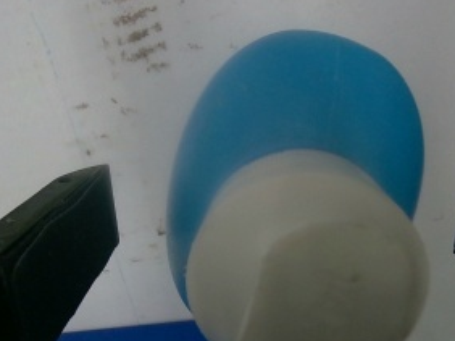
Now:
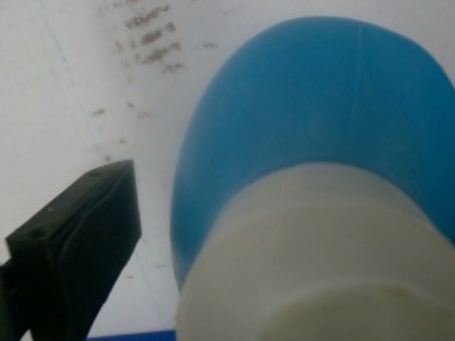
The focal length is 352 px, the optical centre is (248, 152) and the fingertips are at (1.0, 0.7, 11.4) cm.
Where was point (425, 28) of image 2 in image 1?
[395, 43]
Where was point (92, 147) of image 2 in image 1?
[73, 141]
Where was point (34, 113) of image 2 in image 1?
[15, 105]
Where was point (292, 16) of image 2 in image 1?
[277, 26]
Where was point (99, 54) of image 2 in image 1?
[84, 49]
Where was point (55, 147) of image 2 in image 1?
[35, 139]
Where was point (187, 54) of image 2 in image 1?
[173, 54]
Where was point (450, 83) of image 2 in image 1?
[409, 90]
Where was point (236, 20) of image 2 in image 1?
[221, 24]
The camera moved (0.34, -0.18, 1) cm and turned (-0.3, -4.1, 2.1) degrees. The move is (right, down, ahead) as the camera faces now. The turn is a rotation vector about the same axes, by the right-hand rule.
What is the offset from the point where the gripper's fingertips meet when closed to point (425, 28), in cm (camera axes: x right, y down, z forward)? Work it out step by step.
In image 1: (395, 43)
Lens distortion: small
Corrected for the turn = (395, 43) rotated by (0.3, 4.1, -2.1) degrees = (421, 31)
Disparity in x = 421 − 425 = -4 px, too small to triangulate
Depth ≈ 19.6 cm
Right of the camera = (x − centre x) × depth / focal length = (425 − 248) × 19.6 / 352 = 9.9 cm
Down from the camera = (y − centre y) × depth / focal length = (28 − 152) × 19.6 / 352 = -6.9 cm
From the fingertips = (right, down, depth) − fingertips = (9.9, -6.9, 19.6) − (1.0, 0.7, 11.4) = (8.9, -7.6, 8.2) cm
Between the fingers? no
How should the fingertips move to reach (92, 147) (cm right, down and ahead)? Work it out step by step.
In image 1: (73, 141)
Lens distortion: small
Corrected for the turn = (73, 141) rotated by (0.3, 4.1, -2.1) degrees = (103, 145)
Disparity in x = 103 − 92 = 11 px
Pixels from centre = 103 − 248 = -145 px
Depth = (focal length × move right − pixels from centre × move ahead) / disparity = (352 × 0.34 − (-145) × 1) / 11 = (119.68 − (-145)) / 11 = 264.68 / 11 = 24.1 cm
Right of the camera = (x − centre x) × depth / focal length = (92 − 248) × 24.1 / 352 = -10.7 cm
Down from the camera = (y − centre y) × depth / focal length = (147 − 152) × 24.1 / 352 = -0.3 cm
From the fingertips = (right, down, depth) − fingertips = (-10.7, -0.3, 24.1) − (1.0, 0.7, 11.4) = (-11.7, -1.0, 12.7) cm
Between the fingers? no
